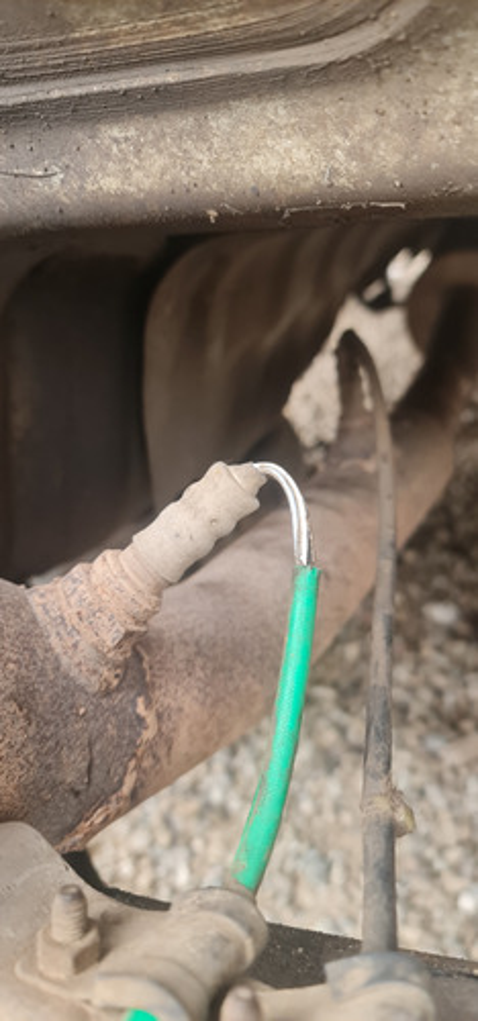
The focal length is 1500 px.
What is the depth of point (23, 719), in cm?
36.5
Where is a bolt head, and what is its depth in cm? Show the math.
Pixel: (68, 954)
Endpoints: (37, 962), (99, 944)
Size in pixels = sqrt((99 - 37)^2 + (962 - 944)^2) = 65 px
Physical size ≈ 1.3 cm
Depth = focal length * physical size / size in pixels = 1500 * 1.3 / 65 = 30.0 cm
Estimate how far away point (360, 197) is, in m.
0.396
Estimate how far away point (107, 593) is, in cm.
39.1
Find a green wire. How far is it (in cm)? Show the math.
Pixel: (280, 738)
Endpoints: (248, 889), (313, 570)
Size in pixels = sqrt((313 - 248)^2 + (889 - 570)^2) = 326 px
Physical size ≈ 8.1 cm
Depth = focal length * physical size / size in pixels = 1500 * 8.1 / 326 = 37.3 cm
